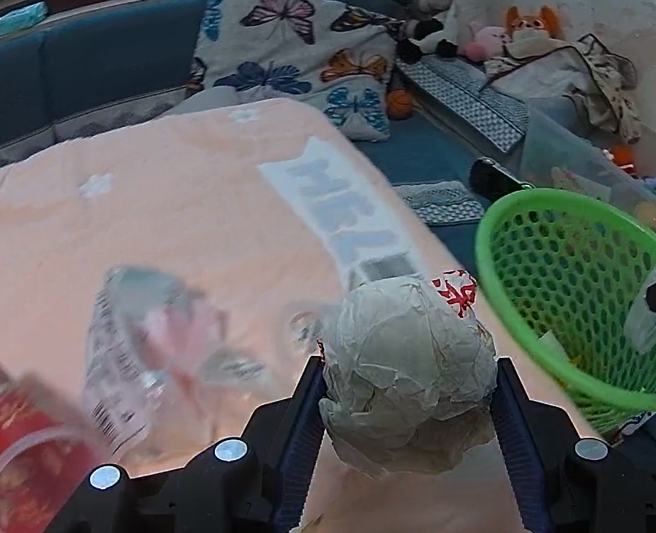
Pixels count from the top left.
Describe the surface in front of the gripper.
It is a flat surface covered with a pale peach cloth that has a light printed strip on it.

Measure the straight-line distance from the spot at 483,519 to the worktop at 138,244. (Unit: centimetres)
Approximately 34.3 cm.

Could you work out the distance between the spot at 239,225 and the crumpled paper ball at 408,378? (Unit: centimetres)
Approximately 32.2 cm.

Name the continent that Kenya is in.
Africa

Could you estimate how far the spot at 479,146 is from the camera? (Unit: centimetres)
Approximately 105.9 cm.

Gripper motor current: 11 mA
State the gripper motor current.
The gripper motor current is 11 mA.

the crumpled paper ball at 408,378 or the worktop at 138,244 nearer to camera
The crumpled paper ball.

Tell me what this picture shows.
A black two-fingered gripper holds a crumpled whitish ball with red markings above a peach-coloured surface, with a green plastic basket to the right and a blue sofa with a butterfly-patterned cushion behind.

